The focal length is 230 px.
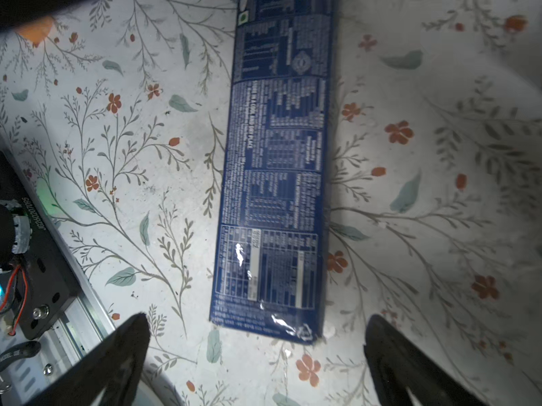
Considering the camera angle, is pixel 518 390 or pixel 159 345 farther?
pixel 159 345

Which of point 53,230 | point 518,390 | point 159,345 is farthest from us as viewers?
point 53,230

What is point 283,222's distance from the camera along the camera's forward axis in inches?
5.61

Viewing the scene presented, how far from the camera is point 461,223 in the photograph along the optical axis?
154 millimetres

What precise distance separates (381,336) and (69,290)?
0.257 m

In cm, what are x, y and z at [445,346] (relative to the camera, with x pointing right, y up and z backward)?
(10.9, -8.4, -15.2)

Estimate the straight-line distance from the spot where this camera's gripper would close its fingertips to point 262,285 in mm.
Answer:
48

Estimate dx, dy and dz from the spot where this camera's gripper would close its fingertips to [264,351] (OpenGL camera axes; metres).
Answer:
(0.001, -0.056, -0.078)

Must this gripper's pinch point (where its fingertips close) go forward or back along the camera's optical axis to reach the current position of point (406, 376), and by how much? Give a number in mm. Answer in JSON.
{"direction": "back", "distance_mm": 22}

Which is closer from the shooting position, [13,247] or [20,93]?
[13,247]

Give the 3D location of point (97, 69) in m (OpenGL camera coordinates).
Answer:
(-0.181, 0.131, -0.223)

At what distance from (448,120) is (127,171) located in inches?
10.24

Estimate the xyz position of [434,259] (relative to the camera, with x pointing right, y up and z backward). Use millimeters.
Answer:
(106, -34, -156)

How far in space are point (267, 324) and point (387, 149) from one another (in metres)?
0.137

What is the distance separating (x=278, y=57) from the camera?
15.0 cm

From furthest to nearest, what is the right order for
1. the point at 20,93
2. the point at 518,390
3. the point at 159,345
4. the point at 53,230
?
the point at 20,93, the point at 53,230, the point at 159,345, the point at 518,390

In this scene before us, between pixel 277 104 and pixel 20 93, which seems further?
pixel 20 93

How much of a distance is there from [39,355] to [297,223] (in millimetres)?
281

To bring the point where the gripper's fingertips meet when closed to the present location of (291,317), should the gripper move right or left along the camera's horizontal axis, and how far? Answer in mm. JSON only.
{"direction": "right", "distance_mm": 19}

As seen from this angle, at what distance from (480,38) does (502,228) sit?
118 millimetres

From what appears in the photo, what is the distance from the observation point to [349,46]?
0.176 meters

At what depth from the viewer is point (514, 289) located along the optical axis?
0.147 metres

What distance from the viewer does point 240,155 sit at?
0.498ft

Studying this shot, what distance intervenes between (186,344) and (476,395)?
196 mm

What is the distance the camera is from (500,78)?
15.5 centimetres

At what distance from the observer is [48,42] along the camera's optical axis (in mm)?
241

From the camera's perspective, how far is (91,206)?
8.37 inches
